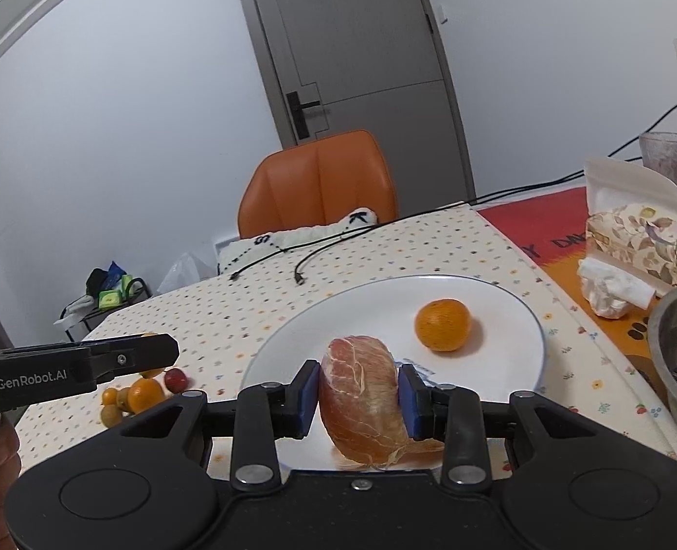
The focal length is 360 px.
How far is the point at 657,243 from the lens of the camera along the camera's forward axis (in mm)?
216

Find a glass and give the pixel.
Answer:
(667, 161)

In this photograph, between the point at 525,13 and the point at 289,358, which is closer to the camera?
the point at 289,358

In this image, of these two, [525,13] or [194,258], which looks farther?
[194,258]

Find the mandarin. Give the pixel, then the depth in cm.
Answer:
(442, 325), 24.9 cm

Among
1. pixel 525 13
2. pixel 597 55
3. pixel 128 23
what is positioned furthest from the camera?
pixel 128 23

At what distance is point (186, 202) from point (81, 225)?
0.75 metres

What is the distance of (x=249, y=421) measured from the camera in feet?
0.25

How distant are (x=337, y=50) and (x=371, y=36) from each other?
7.14 inches

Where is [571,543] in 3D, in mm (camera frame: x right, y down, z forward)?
(32, 38, 32)

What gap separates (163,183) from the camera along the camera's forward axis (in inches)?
67.91

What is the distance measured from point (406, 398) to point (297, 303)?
0.32 meters

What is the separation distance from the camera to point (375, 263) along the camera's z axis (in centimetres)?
46.4

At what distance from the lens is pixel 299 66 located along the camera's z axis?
5.005 ft

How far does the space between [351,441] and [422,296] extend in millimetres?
207

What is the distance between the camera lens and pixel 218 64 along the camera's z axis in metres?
1.51

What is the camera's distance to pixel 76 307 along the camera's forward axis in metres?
1.71

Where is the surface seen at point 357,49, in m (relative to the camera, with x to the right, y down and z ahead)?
(0.073, -1.079, 1.501)

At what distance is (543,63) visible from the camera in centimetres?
81.3
